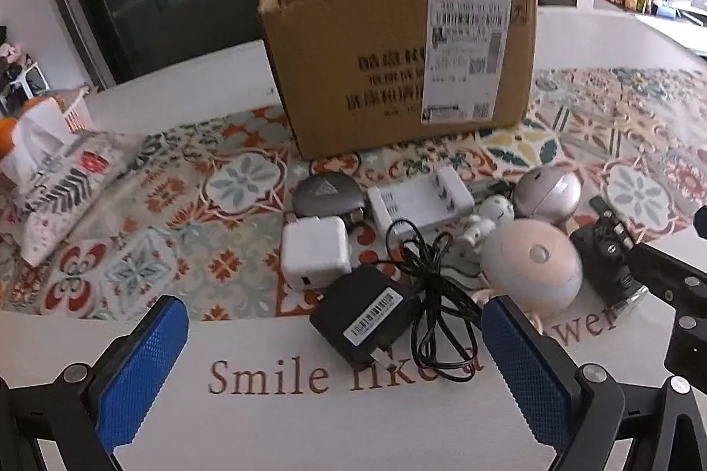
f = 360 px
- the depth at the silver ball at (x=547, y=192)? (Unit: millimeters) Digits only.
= 233
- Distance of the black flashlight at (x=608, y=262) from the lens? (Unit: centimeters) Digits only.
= 18.5
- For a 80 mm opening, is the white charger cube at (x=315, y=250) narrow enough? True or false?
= True.
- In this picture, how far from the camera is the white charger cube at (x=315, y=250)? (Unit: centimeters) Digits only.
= 23.8
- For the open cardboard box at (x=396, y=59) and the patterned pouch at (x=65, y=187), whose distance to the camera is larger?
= patterned pouch
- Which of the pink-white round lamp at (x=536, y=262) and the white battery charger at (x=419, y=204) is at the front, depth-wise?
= pink-white round lamp
